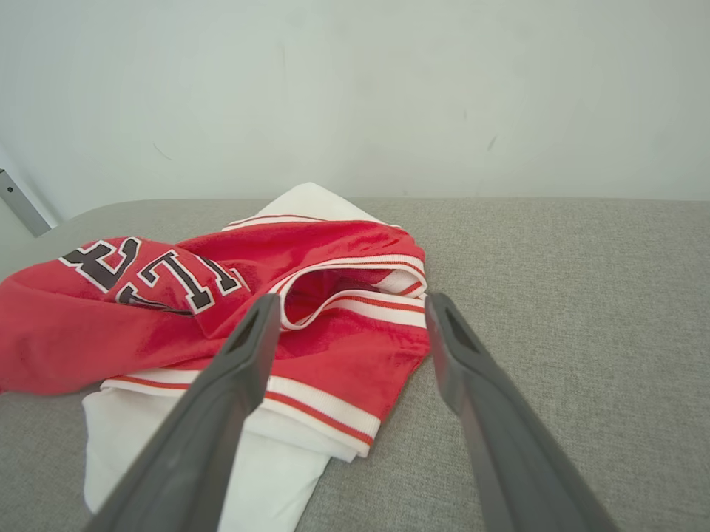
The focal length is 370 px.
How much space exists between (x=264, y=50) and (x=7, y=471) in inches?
19.51

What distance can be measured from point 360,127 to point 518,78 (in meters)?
0.202

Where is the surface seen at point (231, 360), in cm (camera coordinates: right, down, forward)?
(-2.7, 2.1, 8.0)

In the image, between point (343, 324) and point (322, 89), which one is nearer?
point (343, 324)

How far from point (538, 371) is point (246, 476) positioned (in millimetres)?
146

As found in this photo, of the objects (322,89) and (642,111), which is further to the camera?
(322,89)

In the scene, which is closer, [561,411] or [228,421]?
[228,421]

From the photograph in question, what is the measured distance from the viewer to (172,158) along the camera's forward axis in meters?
0.655

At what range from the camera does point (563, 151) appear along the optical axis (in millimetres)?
424

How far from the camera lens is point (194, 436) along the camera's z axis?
2.52 inches

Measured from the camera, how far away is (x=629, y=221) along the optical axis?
270 mm

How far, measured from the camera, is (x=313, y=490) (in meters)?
0.155

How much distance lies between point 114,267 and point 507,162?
43.5 cm

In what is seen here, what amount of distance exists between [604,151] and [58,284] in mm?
533

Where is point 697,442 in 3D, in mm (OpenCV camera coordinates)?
(139, 72, 138)

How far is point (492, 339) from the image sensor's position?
0.643ft

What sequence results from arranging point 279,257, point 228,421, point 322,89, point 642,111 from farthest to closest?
point 322,89 → point 642,111 → point 279,257 → point 228,421

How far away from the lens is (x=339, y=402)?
163mm

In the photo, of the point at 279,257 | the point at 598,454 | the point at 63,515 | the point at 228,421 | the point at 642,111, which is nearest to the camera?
the point at 228,421

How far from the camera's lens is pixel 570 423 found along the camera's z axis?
0.508ft

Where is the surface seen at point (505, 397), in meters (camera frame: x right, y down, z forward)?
(0.030, 0.026, 0.072)

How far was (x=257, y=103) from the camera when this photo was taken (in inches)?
20.78

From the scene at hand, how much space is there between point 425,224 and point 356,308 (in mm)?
131
